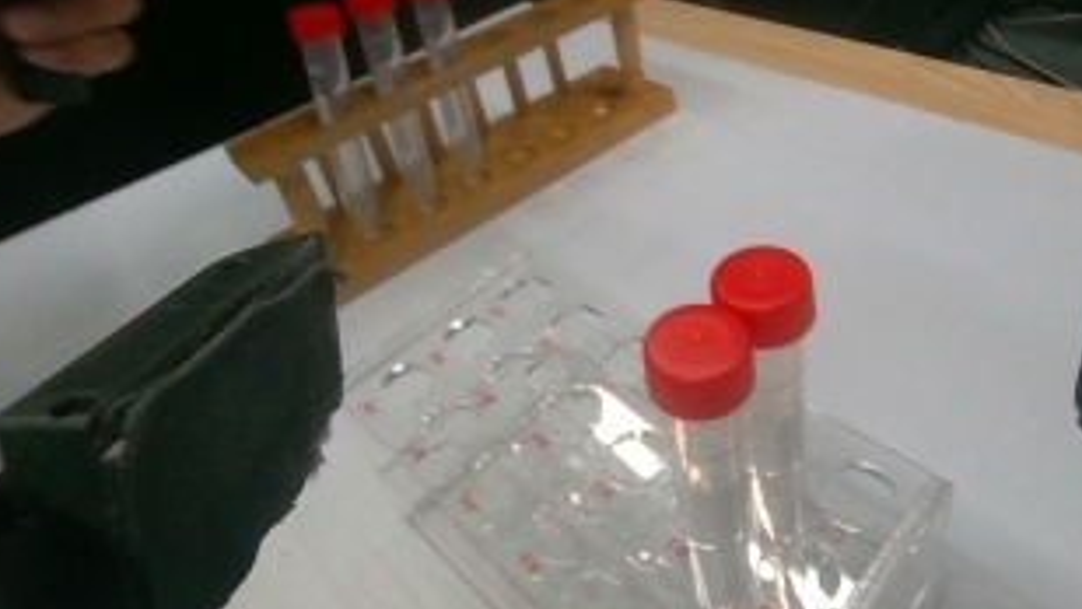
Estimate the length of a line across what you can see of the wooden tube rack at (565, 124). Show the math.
Real span: about 21.6 cm
Edges: (293, 218), (638, 45)
Span in the image = sqrt((638 - 293)^2 + (218 - 45)^2) = 386 px
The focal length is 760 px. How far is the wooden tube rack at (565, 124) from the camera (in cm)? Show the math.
Depth = focal length * real span / span in the image = 760 * 21.6 / 386 = 42.5 cm
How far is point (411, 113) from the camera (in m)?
0.379
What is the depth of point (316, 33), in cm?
32.4
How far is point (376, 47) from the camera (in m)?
0.351
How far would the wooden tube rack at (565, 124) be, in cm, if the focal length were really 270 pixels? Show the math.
Depth = focal length * real span / span in the image = 270 * 21.6 / 386 = 15.1 cm
